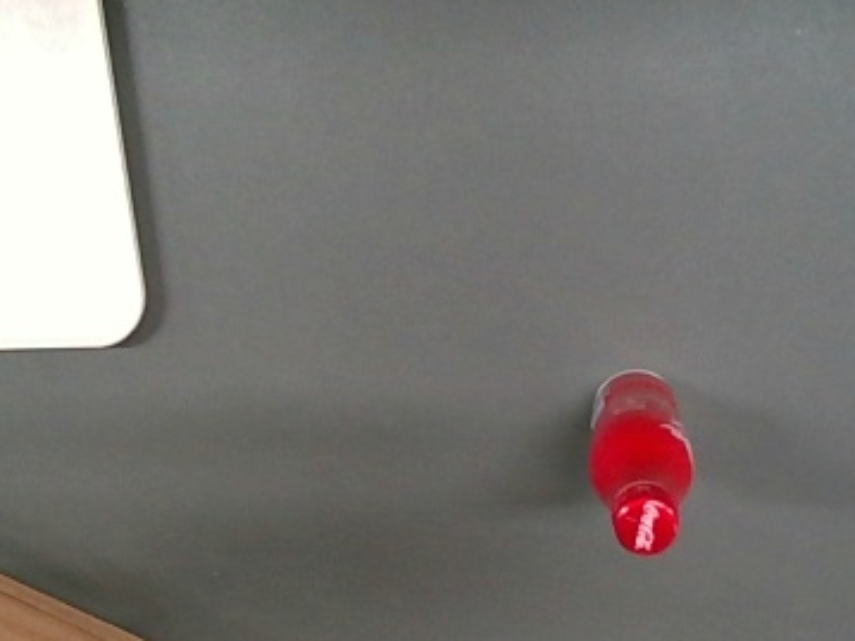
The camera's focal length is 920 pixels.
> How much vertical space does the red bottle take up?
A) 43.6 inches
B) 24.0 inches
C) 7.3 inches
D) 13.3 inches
C) 7.3 inches
